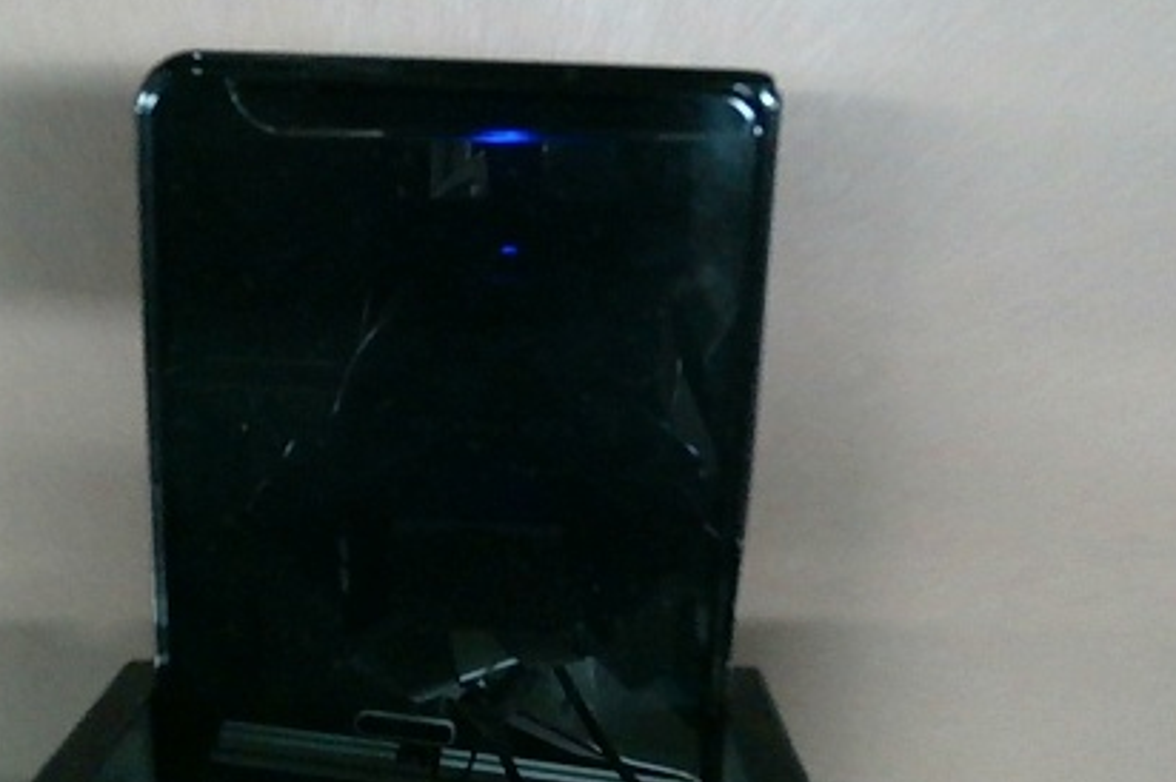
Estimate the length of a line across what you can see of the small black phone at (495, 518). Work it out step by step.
Physical size ≈ 6.9 cm
Opposite edges: (155, 518), (743, 518)
Size in the image = 743 - 155 = 588 px
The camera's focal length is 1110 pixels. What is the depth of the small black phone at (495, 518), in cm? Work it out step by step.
Distance = focal length · physical size / size in the image = 1110 · 6.9 / 588 = 13.0 cm
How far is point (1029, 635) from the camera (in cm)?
16.4
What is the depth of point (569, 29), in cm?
14.4
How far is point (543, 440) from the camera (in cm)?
12.6
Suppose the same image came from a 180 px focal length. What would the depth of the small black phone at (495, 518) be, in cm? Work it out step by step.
Distance = focal length · physical size / size in the image = 180 · 6.9 / 588 = 2.1 cm
